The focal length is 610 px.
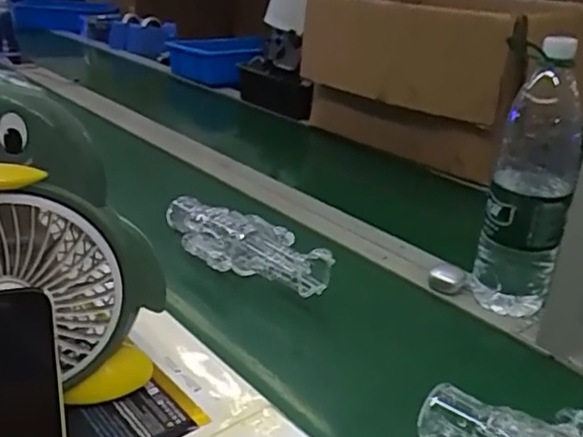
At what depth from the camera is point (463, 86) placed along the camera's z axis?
110.4 centimetres

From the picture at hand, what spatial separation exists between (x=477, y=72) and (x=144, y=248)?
0.734 meters

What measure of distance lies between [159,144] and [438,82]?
628mm

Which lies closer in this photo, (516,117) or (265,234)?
(516,117)

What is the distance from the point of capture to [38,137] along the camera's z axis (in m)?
0.516

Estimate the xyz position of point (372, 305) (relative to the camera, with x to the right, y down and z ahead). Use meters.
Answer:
(0.109, 0.118, 0.826)

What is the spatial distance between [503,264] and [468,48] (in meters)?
0.415

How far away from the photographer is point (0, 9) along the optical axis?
211.2 centimetres

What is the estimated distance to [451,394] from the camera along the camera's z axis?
54.2cm

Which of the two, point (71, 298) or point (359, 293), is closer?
point (71, 298)

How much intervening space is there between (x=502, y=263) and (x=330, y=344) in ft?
0.810

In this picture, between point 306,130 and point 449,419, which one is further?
point 306,130

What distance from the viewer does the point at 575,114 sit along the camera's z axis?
2.277 ft

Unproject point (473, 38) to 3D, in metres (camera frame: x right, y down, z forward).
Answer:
(0.294, -0.290, 0.990)

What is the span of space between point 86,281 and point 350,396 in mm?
414

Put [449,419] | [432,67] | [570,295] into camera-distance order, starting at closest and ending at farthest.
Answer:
1. [449,419]
2. [570,295]
3. [432,67]

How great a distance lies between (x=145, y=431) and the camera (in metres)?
0.554

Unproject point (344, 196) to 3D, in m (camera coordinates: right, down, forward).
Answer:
(0.140, -0.057, 1.615)

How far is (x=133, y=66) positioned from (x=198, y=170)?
3.657ft

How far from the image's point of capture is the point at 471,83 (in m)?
1.087

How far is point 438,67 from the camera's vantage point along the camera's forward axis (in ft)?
3.663

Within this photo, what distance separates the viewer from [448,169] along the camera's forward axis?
1282 mm

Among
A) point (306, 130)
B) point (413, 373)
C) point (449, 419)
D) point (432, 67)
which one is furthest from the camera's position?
point (306, 130)
